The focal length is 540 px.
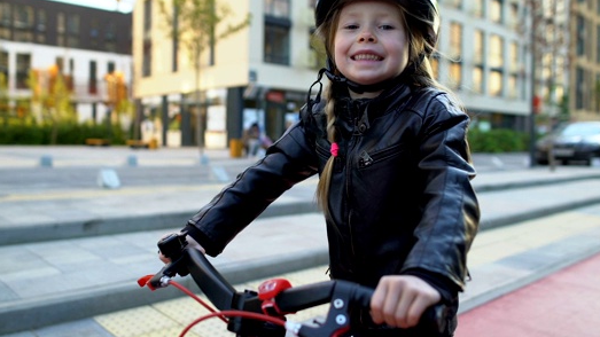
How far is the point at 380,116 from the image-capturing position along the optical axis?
1.50 metres

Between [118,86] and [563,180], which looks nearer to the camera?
[563,180]

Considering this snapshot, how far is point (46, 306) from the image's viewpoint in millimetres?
3366

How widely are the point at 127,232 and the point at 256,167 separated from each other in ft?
15.1

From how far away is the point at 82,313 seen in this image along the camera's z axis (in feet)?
11.6

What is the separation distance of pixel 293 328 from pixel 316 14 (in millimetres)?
1008

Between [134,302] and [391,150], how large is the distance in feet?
9.70

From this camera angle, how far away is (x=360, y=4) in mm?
1481

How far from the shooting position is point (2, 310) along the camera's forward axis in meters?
3.20

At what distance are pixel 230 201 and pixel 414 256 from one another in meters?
0.64

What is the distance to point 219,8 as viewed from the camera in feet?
65.3

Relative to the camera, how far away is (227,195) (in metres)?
1.62

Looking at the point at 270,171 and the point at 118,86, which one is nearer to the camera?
the point at 270,171

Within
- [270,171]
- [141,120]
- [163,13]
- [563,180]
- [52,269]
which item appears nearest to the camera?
[270,171]

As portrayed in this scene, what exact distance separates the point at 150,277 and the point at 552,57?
2337cm

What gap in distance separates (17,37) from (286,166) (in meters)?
61.5

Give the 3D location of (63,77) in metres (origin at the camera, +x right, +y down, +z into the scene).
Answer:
(-19.51, -7.53, 43.11)

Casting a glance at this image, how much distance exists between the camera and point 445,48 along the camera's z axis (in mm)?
36330

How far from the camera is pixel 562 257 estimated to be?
5.88 m

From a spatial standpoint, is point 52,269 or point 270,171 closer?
point 270,171

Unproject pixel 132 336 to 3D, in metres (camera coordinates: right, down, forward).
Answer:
(-1.04, 1.04, 3.29)

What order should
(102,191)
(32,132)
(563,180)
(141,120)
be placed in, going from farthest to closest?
(141,120) > (32,132) > (563,180) > (102,191)

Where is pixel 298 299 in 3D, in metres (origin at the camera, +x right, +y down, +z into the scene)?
(0.00, 0.26, 1.06)
